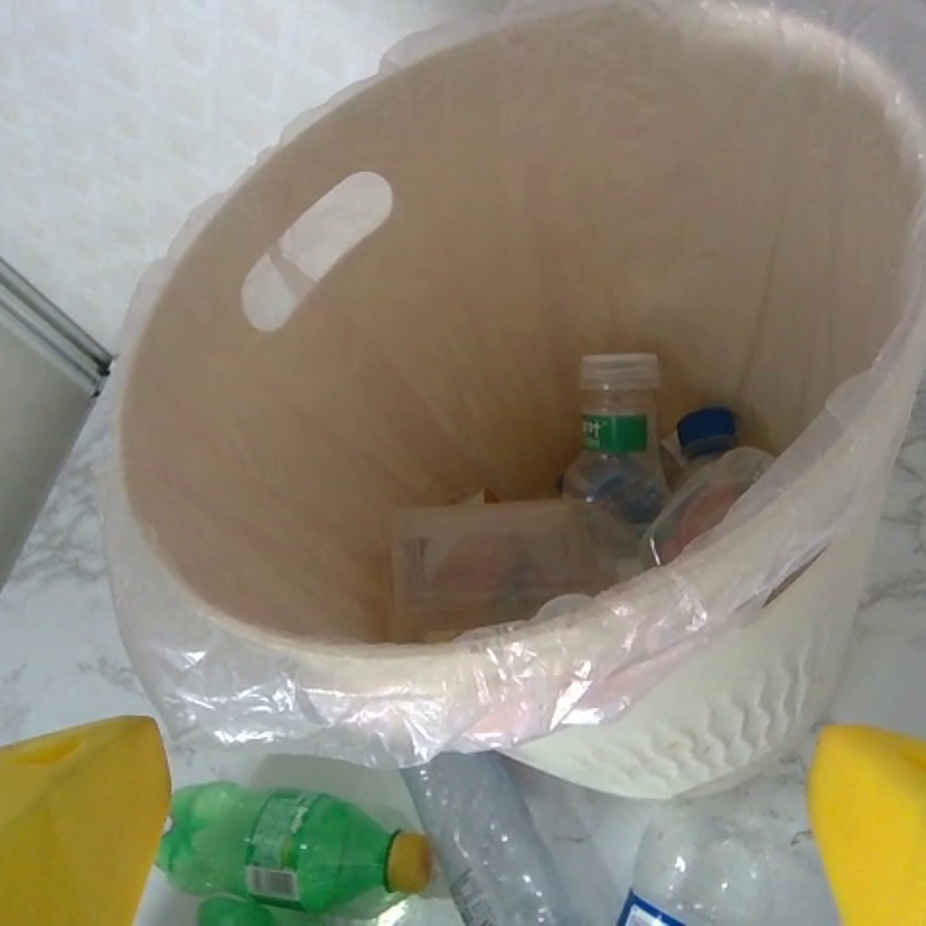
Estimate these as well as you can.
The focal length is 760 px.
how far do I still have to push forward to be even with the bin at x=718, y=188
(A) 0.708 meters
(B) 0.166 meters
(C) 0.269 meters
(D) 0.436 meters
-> (C)
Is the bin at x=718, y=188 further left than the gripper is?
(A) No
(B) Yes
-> (A)
